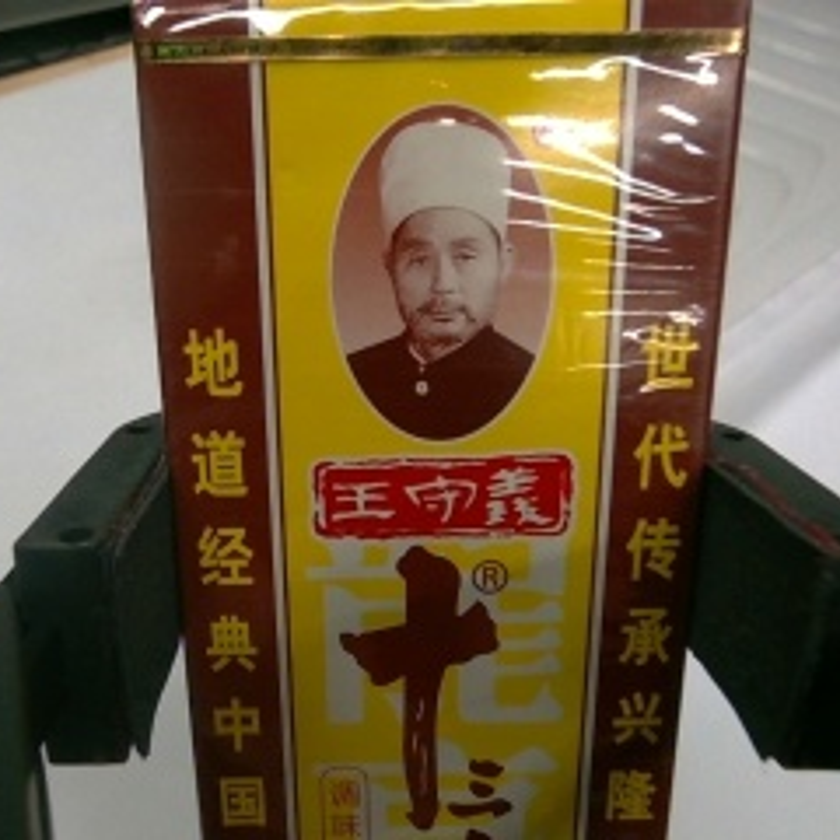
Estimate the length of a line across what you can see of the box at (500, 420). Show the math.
Real size ≈ 5.4 cm
Edges: (166, 420), (708, 420)
Apparent size = 708 − 166 = 542 px
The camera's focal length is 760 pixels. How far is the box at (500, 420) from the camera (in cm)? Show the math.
Distance from the camera = focal length × real size ÷ apparent size = 760 × 5.4 ÷ 542 = 7.6 cm
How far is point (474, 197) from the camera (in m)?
0.069
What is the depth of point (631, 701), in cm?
8.4
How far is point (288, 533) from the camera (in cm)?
7.7
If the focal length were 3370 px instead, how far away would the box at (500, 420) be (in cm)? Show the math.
Distance from the camera = focal length × real size ÷ apparent size = 3370 × 5.4 ÷ 542 = 33.6 cm
